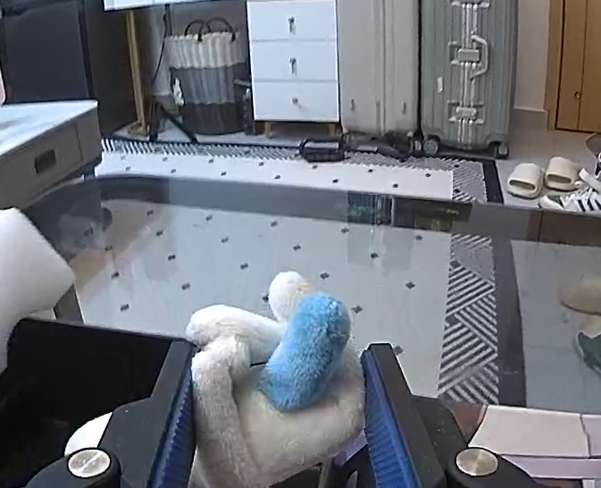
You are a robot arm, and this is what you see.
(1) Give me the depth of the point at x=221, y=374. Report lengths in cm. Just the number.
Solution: 11.0
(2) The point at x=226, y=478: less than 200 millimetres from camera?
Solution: Yes.
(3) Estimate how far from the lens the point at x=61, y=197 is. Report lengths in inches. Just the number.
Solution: 23.2
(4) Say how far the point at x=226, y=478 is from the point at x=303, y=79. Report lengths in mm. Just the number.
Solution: 2045
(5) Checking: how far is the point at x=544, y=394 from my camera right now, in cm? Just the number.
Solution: 29.2
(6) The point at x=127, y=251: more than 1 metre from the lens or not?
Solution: No.
